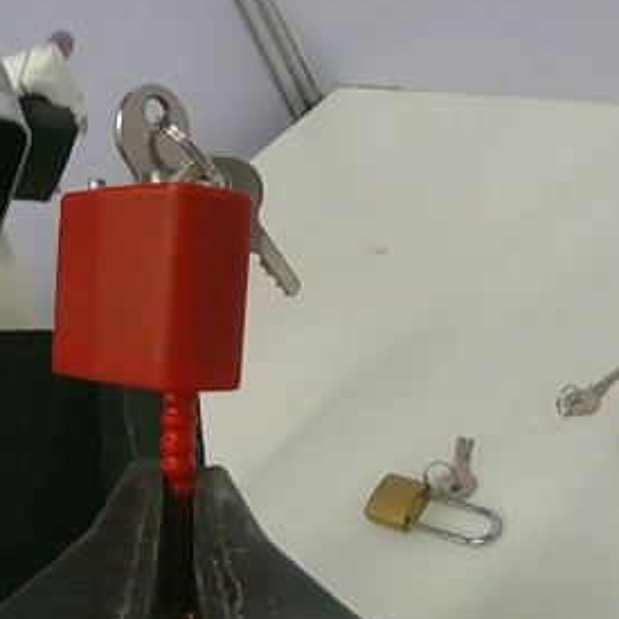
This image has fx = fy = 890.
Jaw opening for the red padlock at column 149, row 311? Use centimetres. It's about 3 cm across.
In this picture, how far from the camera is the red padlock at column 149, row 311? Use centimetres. Depth: 13 cm.
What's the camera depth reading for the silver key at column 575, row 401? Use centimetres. About 49 cm from the camera.
